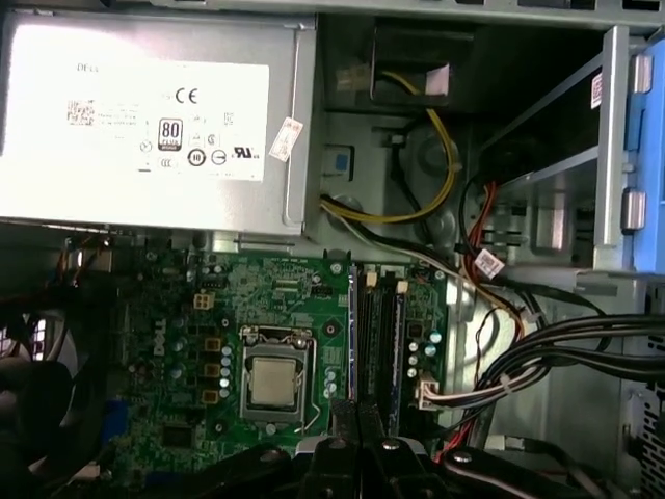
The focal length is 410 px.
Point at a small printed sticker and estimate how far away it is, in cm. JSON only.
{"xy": [285, 140], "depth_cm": 15.1}
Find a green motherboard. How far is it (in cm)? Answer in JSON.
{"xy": [232, 342], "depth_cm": 29.1}
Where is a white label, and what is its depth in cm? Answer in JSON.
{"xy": [596, 83], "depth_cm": 15.6}
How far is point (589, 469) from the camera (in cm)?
29.9
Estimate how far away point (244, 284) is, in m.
0.29
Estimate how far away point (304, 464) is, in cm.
10.5
